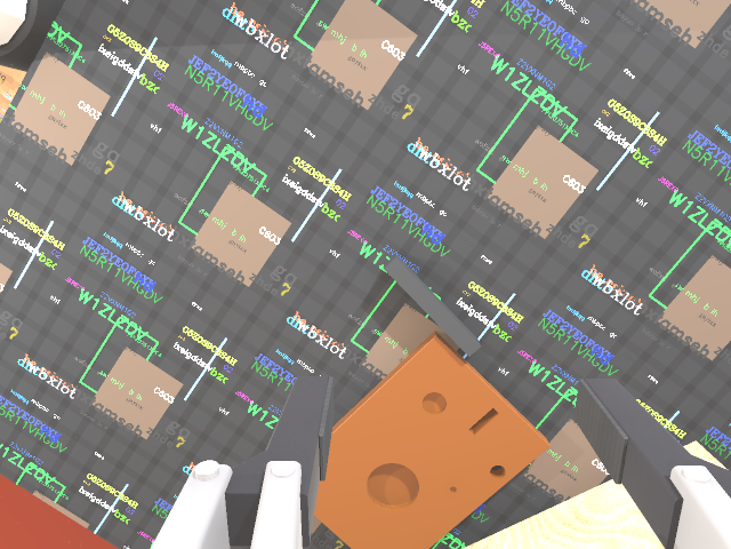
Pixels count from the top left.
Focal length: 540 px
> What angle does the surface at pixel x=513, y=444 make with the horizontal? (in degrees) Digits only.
0
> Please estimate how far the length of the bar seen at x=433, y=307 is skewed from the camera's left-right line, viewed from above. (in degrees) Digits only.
46
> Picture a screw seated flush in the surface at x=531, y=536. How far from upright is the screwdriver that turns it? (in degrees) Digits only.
90
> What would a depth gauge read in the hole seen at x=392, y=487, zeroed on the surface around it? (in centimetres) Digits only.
0.7
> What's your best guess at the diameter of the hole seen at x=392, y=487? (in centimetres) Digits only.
4.3
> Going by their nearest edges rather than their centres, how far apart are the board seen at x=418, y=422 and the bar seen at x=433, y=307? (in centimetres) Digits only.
0.7
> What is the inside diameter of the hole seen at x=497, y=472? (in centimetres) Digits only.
1.2
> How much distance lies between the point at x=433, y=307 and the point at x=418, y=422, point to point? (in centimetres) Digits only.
9.6
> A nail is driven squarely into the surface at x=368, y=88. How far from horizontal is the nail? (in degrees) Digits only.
90
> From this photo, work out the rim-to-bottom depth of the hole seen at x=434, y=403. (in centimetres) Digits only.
0.5
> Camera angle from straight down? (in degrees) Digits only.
12
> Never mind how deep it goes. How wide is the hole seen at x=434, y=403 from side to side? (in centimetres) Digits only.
1.9
